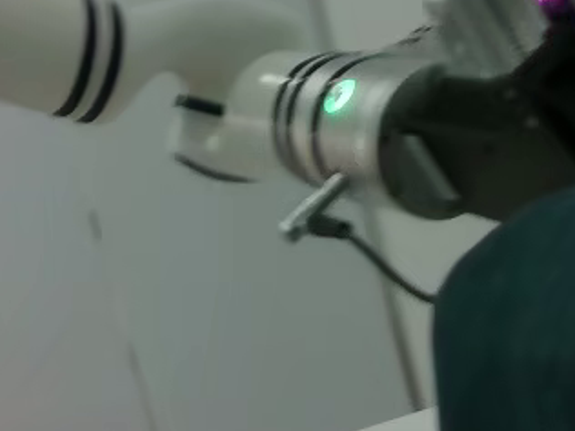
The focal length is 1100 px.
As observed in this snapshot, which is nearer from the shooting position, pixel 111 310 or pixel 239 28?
pixel 239 28

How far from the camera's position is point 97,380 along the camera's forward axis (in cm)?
146.1

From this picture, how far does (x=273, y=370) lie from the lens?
1.48 metres

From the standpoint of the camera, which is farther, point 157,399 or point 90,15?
point 157,399

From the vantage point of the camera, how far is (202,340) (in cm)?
146.8

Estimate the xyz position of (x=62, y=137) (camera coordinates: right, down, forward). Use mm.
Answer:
(-287, -100, 1426)

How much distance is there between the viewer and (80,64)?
1.624 ft

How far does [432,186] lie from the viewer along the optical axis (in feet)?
1.42

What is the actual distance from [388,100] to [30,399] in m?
1.12

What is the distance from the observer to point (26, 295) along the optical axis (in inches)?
56.82

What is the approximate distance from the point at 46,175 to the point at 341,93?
102.1 centimetres

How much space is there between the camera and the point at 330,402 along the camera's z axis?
4.917 feet

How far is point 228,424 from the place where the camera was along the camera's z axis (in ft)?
4.88

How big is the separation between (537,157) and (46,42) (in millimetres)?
222

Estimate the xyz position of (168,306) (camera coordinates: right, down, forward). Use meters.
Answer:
(-0.158, 0.121, 1.458)

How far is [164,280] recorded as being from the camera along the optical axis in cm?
145.4

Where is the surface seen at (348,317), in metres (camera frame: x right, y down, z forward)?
(0.082, 0.138, 1.478)

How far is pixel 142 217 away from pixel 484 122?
1071mm

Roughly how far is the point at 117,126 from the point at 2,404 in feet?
1.30

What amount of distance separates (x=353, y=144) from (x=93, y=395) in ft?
3.55

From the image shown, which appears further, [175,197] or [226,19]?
[175,197]
